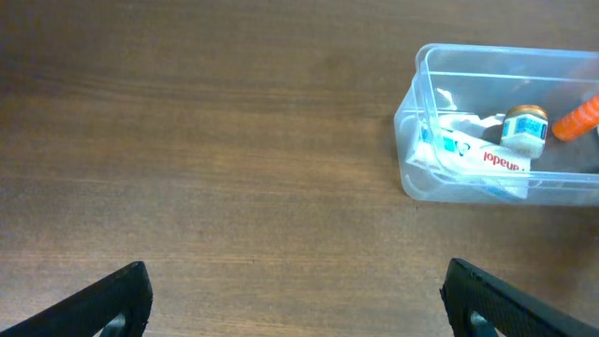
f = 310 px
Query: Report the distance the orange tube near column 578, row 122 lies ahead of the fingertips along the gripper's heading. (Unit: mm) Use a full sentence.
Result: For the fingertips to be even with the orange tube near column 578, row 122, the arm must advance 255 millimetres.
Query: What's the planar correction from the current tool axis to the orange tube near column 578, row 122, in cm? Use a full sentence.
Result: Aligning the claw with the orange tube near column 578, row 122 in the gripper's own frame takes 31.1 centimetres to the right and 2.8 centimetres down.
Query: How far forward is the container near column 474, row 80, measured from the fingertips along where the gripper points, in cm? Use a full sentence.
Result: Measured along the approach axis, the fingertips are short of the container near column 474, row 80 by 25.7 centimetres.
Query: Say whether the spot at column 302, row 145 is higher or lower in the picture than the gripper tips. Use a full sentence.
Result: In the picture, the spot at column 302, row 145 appears higher than the gripper tips.
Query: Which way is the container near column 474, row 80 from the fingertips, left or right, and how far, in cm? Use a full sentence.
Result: Compared with the fingertips, the container near column 474, row 80 sits off to the side by 18.4 centimetres to the right.
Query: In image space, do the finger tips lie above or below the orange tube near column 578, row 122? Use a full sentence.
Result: In the image, the finger tips are below the orange tube near column 578, row 122.
